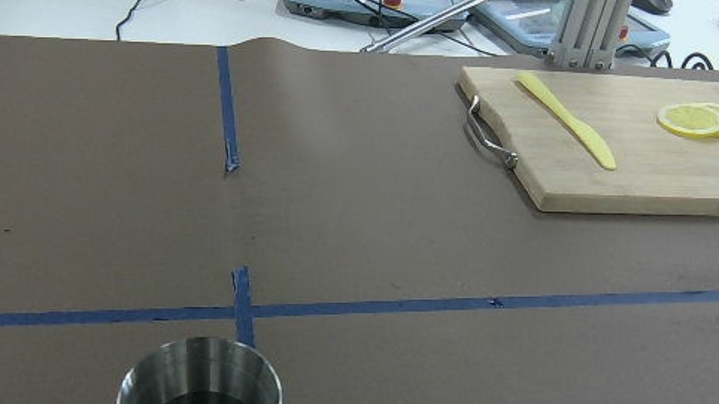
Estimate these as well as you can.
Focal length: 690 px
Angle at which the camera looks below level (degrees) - 33 degrees
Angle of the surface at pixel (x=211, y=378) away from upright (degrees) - 22 degrees
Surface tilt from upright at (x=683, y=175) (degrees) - 89 degrees
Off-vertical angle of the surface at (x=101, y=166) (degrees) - 90 degrees
